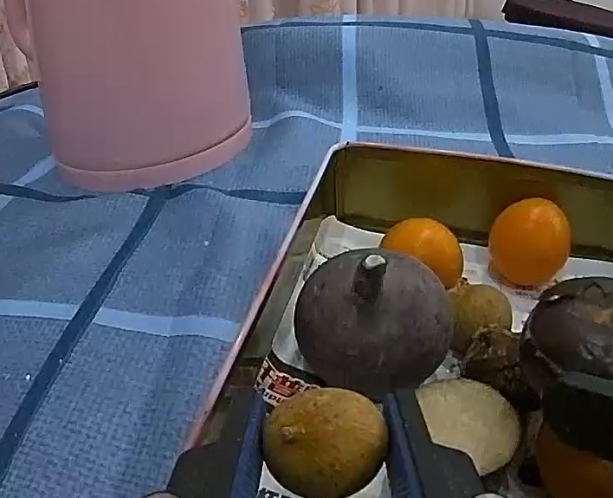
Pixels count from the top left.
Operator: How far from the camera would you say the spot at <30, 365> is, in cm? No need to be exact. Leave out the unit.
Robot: 19
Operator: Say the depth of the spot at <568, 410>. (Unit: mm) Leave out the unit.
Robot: 101
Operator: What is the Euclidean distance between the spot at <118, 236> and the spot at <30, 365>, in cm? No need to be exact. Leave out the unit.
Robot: 9
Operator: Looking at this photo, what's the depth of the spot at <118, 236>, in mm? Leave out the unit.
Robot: 261
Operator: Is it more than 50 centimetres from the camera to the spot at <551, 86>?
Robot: No
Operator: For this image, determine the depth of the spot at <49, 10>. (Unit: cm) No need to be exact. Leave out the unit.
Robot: 25
